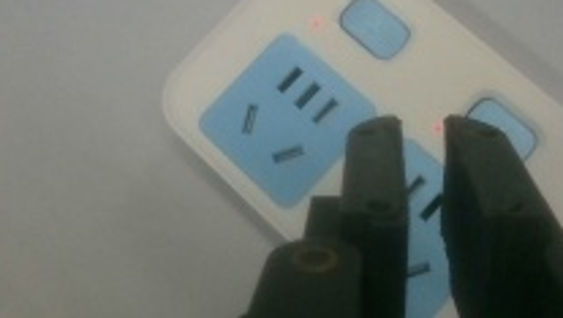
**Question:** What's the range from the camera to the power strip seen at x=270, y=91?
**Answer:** 15.4 cm or so.

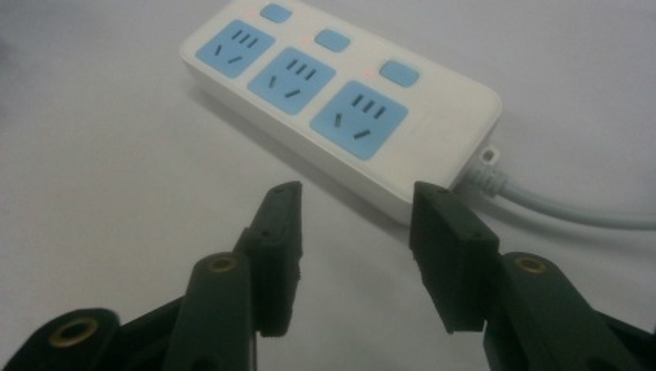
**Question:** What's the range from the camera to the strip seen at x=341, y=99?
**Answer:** 16.0 cm or so.

